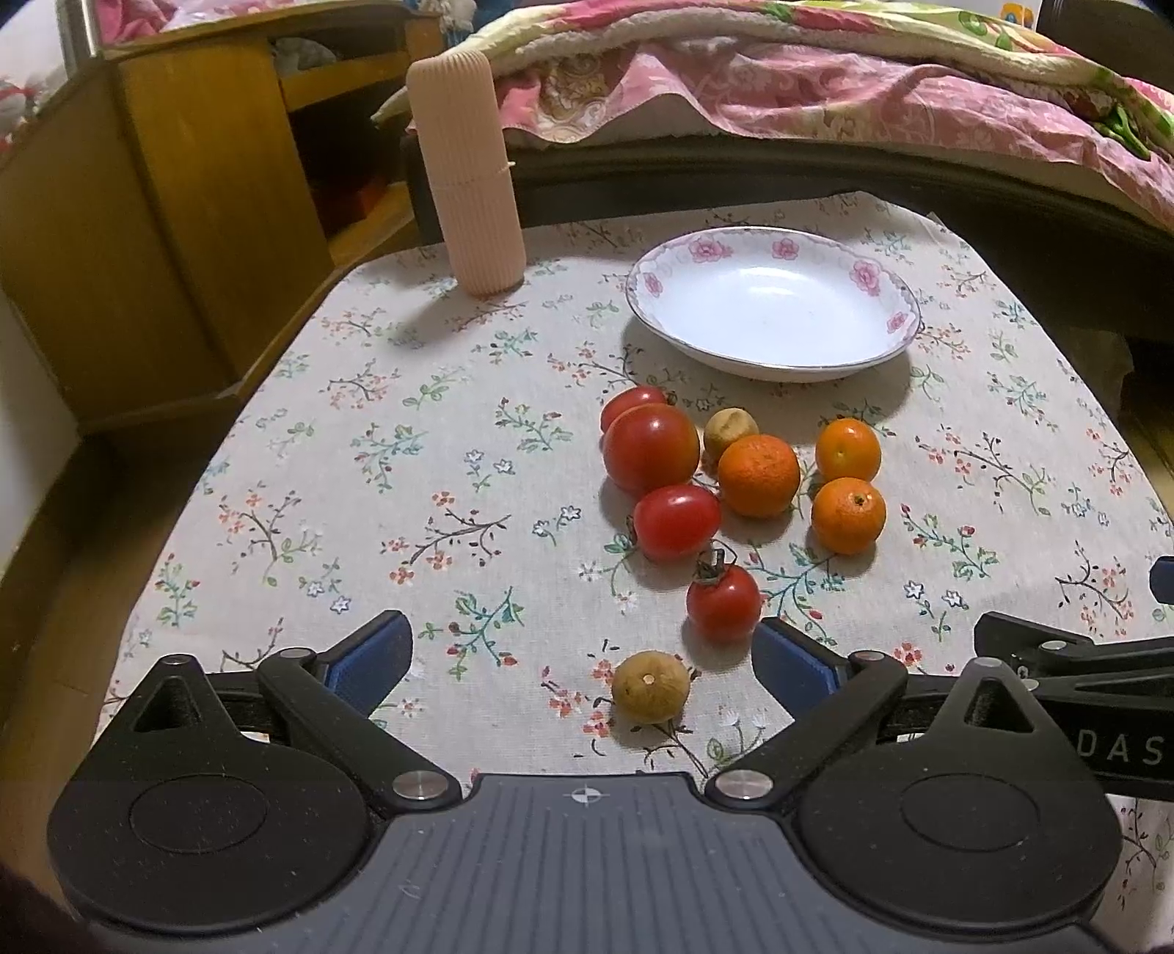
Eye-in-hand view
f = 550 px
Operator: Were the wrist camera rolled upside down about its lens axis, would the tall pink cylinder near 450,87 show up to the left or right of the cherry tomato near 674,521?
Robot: right
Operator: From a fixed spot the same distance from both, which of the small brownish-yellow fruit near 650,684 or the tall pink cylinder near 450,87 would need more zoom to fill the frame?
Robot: the small brownish-yellow fruit
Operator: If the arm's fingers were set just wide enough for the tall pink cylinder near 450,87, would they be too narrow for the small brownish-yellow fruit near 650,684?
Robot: no
